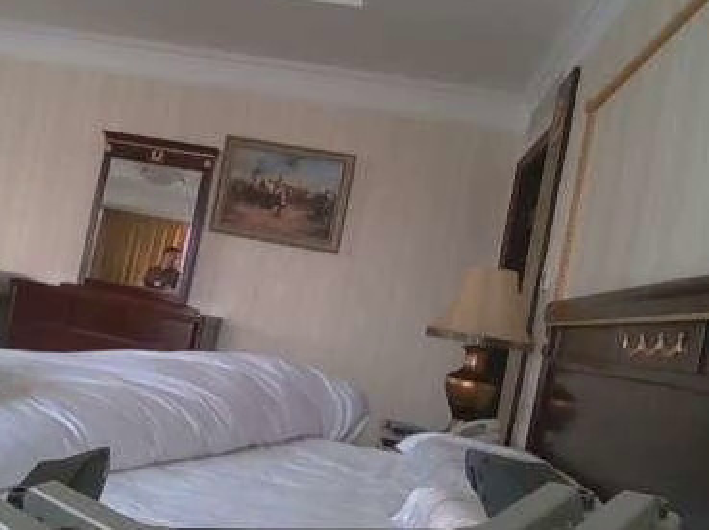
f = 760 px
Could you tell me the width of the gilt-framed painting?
0.79m.
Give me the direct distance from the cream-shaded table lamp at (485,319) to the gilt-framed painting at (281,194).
1.87m.
